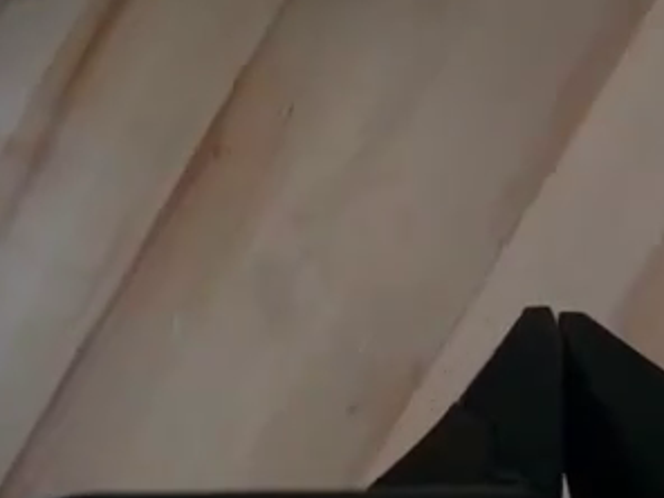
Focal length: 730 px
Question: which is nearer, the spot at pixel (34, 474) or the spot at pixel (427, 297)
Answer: the spot at pixel (427, 297)

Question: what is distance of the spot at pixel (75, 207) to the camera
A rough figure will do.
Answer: 36 centimeters

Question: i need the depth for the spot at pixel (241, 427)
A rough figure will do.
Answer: 31 centimeters

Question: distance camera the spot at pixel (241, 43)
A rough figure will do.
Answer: 33 centimeters

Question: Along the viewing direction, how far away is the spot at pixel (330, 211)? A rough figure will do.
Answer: 30 centimeters

